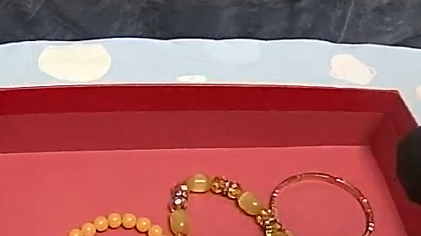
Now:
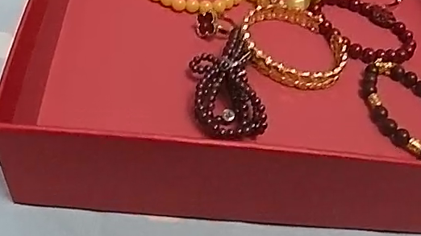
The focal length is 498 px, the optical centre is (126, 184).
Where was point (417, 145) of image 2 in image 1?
out of view
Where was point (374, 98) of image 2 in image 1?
out of view
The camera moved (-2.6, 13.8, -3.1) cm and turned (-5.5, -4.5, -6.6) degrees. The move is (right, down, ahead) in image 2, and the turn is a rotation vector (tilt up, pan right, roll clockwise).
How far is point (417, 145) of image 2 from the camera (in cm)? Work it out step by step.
In image 1: out of view, so can't triangulate
Depth by eye ≈ 20.5 cm
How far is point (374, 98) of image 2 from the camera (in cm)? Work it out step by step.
In image 1: out of view, so can't triangulate
Depth by eye ≈ 22.0 cm
